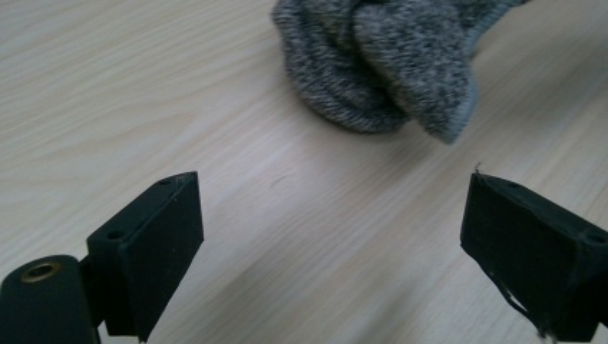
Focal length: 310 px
pixel (73, 83)–the wooden table at (144, 92) distance (inches):
1.6
pixel (352, 244) distance from the grey knitted cloth at (390, 60) (inches):
2.9
measured depth of the wooden table at (144, 92) (inches):
6.6
shallower of the grey knitted cloth at (390, 60) and pixel (281, 182):
grey knitted cloth at (390, 60)
